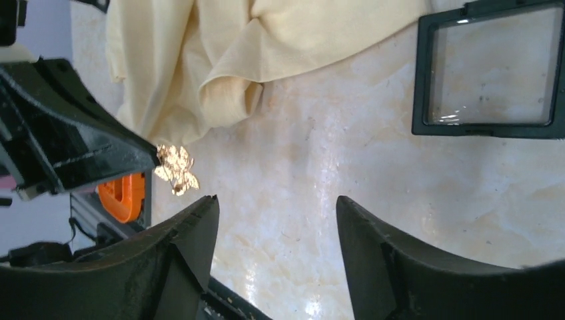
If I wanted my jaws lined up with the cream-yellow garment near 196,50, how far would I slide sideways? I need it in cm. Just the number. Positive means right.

-8.5

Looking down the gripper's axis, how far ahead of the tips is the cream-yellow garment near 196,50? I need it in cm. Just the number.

20.3

